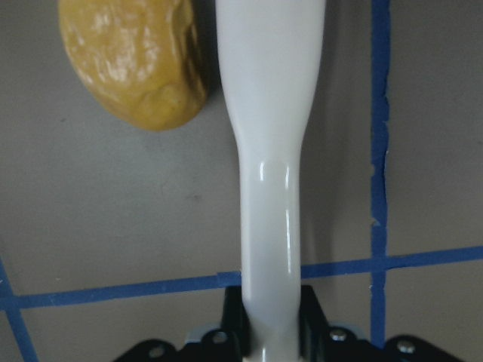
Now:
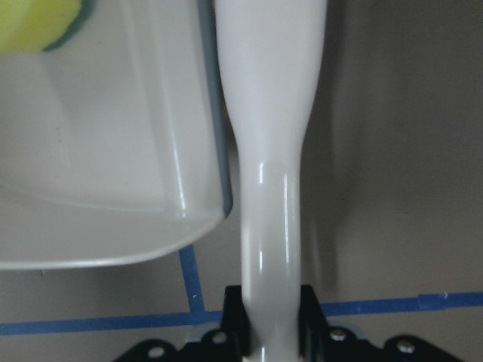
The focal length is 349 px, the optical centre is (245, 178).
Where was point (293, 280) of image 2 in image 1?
moved
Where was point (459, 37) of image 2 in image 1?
hidden
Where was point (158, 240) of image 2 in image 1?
out of view
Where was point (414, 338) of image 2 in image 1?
on the gripper
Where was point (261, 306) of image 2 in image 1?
moved
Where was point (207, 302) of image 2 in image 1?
[13, 286]
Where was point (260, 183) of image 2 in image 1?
moved
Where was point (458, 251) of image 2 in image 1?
hidden
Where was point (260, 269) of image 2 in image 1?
moved
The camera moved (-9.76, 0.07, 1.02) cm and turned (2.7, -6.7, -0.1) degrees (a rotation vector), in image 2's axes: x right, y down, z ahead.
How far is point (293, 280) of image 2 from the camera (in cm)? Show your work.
In image 1: it moved, so can't triangulate
Depth: about 12.8 cm
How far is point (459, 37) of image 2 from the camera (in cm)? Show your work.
In image 1: hidden, so can't triangulate
Depth: about 17.1 cm
